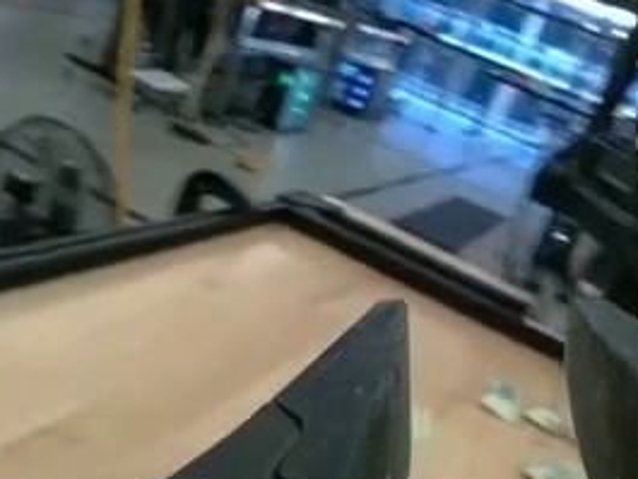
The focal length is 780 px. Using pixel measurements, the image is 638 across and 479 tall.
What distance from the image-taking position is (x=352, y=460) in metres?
0.064

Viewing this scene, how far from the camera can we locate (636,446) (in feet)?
0.260

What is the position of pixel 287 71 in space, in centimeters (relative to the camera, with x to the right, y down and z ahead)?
(-20.3, -116.7, 538.2)

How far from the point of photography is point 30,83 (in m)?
4.562

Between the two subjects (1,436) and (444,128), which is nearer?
(1,436)

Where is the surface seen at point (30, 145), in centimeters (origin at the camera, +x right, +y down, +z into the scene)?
(-66.7, -22.3, 189.6)

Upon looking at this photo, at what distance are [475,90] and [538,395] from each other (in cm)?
519.0

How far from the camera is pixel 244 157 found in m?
4.689

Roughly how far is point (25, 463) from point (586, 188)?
60.4 centimetres

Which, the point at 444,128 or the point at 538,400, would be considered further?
the point at 444,128

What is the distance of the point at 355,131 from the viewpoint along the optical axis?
596.5 centimetres

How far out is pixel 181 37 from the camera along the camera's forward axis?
200.09 inches

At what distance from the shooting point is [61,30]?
5.626 meters

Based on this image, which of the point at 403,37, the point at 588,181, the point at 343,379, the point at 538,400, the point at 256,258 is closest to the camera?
the point at 343,379

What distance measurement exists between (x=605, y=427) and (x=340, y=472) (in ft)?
0.134

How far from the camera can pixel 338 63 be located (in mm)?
5698

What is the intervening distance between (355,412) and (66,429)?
37.7cm

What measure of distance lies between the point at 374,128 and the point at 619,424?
5.839m

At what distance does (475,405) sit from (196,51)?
15.730 ft

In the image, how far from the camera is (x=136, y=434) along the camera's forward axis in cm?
43.2

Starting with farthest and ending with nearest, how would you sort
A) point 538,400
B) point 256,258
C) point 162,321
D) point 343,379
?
point 256,258
point 538,400
point 162,321
point 343,379

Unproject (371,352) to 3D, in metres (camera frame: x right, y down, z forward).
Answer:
(0.006, 0.012, 0.087)
